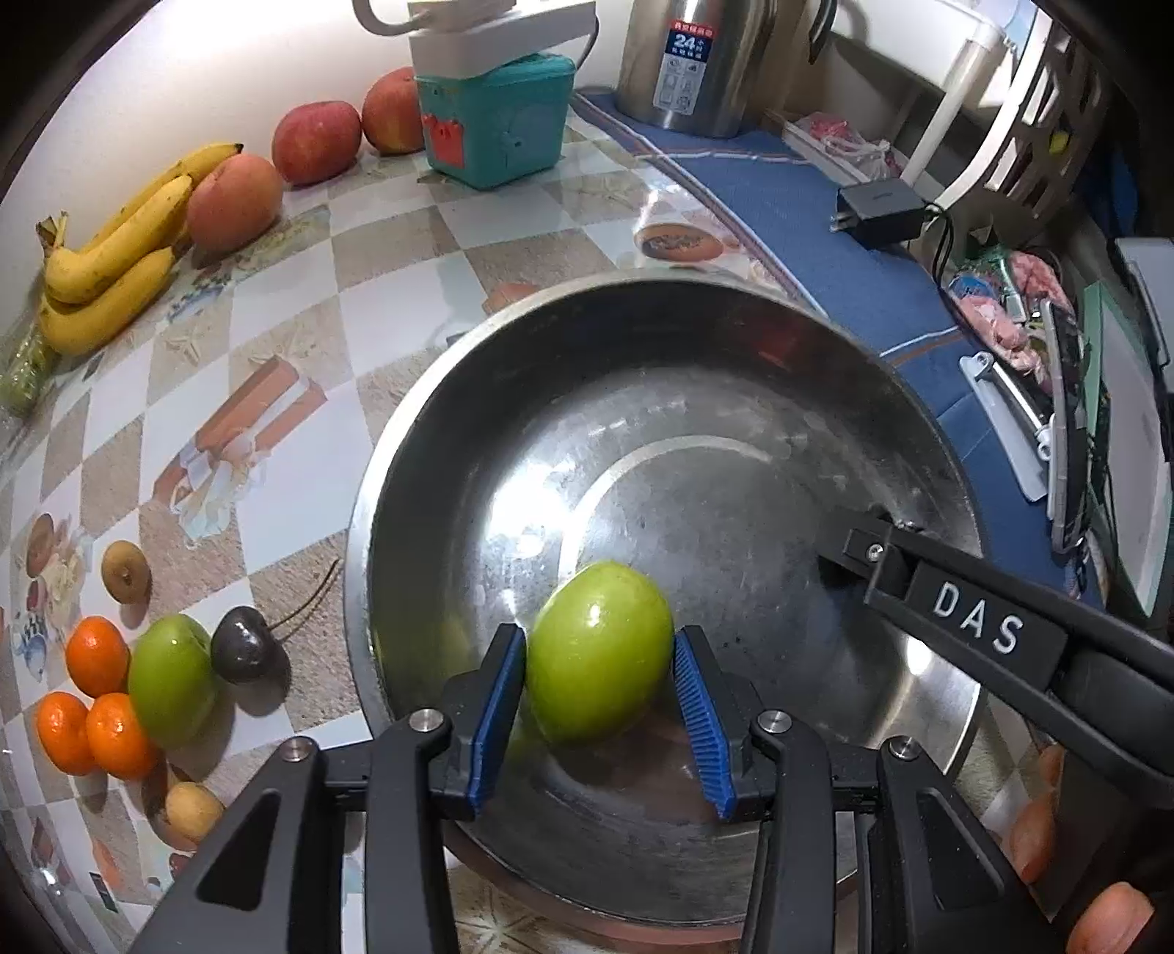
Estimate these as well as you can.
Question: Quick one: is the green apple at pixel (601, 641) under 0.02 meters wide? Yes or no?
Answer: no

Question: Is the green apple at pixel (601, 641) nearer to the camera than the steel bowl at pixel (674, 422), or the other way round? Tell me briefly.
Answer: The green apple.

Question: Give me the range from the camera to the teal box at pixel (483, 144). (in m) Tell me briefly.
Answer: 0.190 meters.

